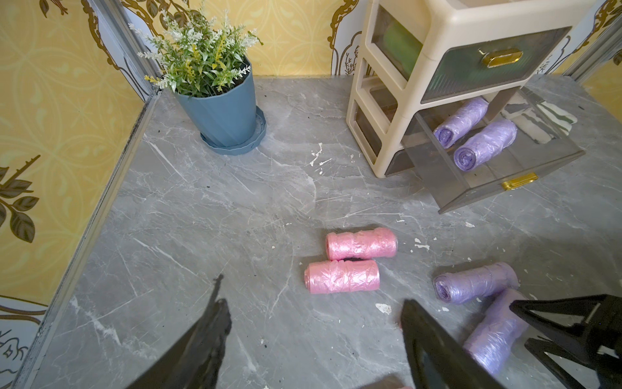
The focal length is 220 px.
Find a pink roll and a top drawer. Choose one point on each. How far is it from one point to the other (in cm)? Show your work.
Pink roll: at (366, 245), depth: about 31.4 cm
Top drawer: at (489, 64), depth: about 24.9 cm
Difference in the image plane: about 24.4 cm
Depth difference = 31.4 - 24.9 = 6.5 cm
Distance = sqrt(difference in the image plane^2 + depth difference^2) = sqrt(24.4^2 + 6.5^2) = 25.3 cm
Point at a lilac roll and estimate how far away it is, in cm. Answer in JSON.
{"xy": [487, 143], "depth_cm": 30.2}
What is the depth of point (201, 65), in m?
0.302
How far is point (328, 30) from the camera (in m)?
0.519
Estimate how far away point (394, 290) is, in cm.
31.5
